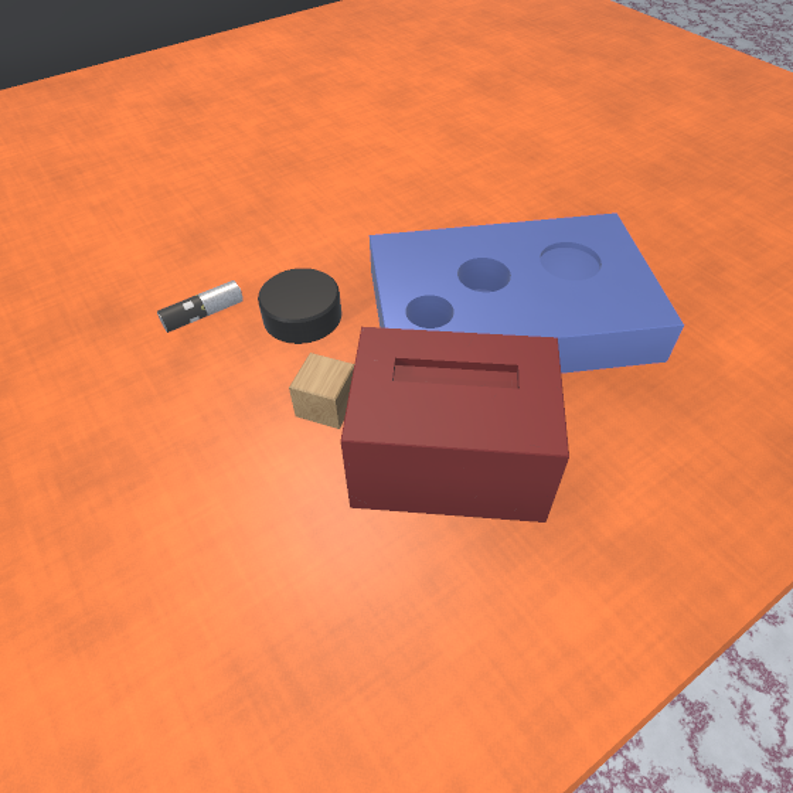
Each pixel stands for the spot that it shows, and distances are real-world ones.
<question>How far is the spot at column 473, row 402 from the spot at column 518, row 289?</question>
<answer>11.3 cm</answer>
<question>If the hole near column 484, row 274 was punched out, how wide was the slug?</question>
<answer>3.1 cm</answer>
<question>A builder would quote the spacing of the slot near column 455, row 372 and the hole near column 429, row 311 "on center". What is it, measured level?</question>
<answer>6.9 cm</answer>
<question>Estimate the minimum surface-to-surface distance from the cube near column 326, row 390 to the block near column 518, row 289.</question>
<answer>1.8 cm</answer>
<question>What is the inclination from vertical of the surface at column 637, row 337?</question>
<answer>0°</answer>
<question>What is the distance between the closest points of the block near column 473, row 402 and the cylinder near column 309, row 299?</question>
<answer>5.4 cm</answer>
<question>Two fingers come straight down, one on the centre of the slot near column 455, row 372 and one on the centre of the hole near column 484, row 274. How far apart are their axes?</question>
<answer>10.3 cm</answer>
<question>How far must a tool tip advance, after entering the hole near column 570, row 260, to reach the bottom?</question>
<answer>0.4 cm</answer>
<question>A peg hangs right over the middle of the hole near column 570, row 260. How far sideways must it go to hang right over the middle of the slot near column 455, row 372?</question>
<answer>13.5 cm</answer>
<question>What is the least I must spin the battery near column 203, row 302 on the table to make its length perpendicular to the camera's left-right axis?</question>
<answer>57°</answer>
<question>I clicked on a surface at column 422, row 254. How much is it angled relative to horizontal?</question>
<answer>0°</answer>
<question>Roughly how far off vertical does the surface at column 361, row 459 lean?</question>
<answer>0°</answer>
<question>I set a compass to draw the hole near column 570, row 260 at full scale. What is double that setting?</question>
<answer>3.6 cm</answer>
